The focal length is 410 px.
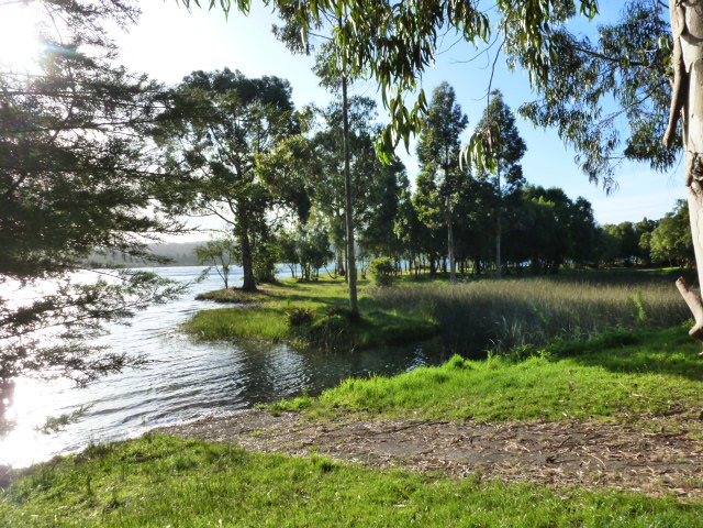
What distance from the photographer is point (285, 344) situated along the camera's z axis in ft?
52.8

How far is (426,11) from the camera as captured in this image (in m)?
3.54

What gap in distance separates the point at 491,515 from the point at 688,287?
240 centimetres

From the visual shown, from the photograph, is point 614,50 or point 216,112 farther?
point 614,50

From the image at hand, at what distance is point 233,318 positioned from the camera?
66.6ft

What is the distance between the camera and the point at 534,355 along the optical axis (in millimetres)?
10070

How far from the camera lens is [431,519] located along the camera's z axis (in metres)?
3.30

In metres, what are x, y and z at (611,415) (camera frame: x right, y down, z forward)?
(3.56, 2.07, 5.64)

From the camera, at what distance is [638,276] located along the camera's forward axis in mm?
39062

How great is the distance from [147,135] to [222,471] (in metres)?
4.20

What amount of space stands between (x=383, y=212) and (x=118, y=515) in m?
43.2

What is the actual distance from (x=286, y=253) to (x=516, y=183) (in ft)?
77.1

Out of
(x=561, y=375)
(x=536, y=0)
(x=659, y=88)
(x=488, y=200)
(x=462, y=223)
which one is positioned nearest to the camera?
(x=536, y=0)

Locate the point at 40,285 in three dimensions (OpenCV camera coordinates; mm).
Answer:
(-3450, 237, 4562)

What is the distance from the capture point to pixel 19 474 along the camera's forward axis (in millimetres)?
5922

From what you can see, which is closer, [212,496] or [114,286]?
[212,496]

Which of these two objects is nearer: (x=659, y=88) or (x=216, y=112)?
(x=216, y=112)

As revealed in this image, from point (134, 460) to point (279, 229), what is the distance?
2734cm

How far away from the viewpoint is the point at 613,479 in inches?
151

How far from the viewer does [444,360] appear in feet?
41.1

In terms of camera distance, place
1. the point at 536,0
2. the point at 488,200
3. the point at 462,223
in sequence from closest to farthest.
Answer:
the point at 536,0 → the point at 488,200 → the point at 462,223

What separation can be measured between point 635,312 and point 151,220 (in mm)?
13843

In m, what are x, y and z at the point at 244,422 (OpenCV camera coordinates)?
(-2.05, 3.04, 7.89)
